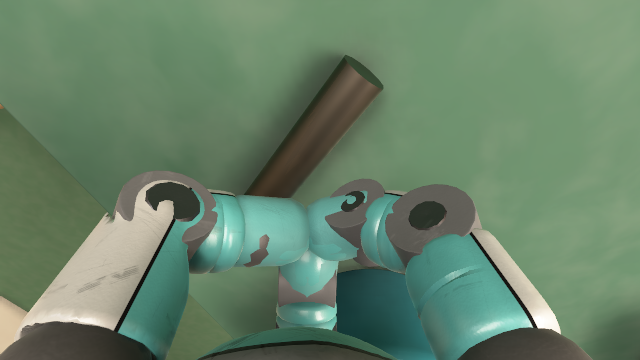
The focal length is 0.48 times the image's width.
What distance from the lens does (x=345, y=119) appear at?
0.12 meters

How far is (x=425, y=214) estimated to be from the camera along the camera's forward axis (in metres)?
0.08

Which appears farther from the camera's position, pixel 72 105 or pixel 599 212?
pixel 599 212

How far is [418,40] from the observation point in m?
0.12

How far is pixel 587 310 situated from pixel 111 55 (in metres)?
0.35

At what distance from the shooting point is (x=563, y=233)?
194 mm

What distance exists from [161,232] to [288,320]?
6.3 cm

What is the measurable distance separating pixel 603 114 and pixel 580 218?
0.07 metres

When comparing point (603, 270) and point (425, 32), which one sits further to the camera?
point (603, 270)

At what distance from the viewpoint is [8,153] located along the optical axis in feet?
3.39

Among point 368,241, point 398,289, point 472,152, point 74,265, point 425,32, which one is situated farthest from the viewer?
point 398,289

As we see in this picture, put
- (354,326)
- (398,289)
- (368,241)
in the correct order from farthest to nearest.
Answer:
(398,289)
(354,326)
(368,241)

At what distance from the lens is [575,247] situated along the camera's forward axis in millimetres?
202

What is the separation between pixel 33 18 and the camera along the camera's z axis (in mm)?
119

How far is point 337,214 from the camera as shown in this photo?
0.10 m

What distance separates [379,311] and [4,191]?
4.892 ft

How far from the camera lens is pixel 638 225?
0.625 feet

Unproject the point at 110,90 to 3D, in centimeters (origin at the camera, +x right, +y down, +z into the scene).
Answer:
(-9.0, -3.8, 13.6)

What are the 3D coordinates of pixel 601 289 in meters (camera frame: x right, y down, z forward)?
(0.205, 0.080, 0.231)

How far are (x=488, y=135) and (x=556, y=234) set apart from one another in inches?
3.73

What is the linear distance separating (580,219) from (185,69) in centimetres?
22.7

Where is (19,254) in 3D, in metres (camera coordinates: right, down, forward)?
(-1.263, 0.313, 1.334)
